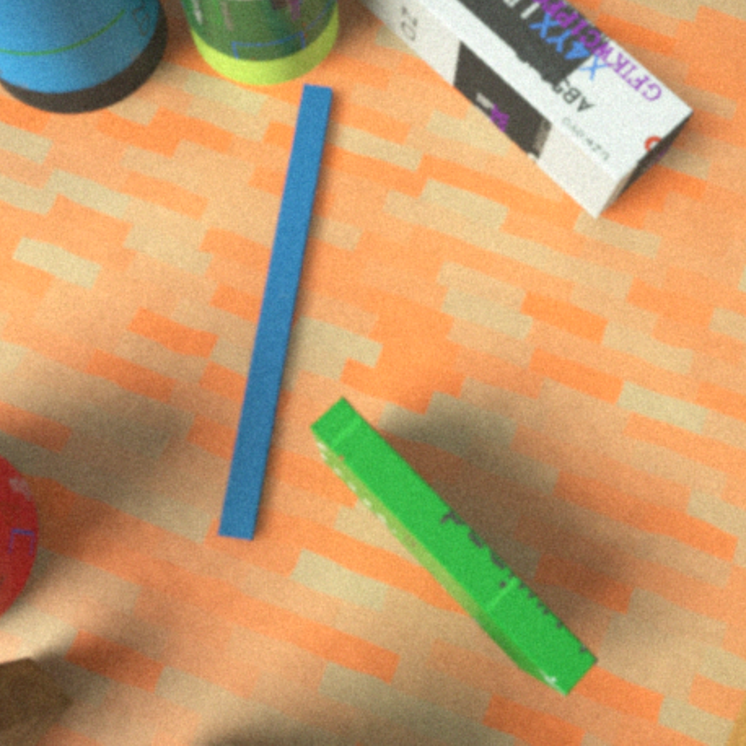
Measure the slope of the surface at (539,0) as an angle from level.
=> 0°.
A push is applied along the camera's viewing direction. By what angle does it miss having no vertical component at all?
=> 76°.
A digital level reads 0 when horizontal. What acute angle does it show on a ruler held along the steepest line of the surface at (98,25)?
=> 90°.
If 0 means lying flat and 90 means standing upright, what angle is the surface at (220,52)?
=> 89°.
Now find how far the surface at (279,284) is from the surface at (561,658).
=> 6 inches.
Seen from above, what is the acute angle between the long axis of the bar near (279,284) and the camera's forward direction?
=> 9°.
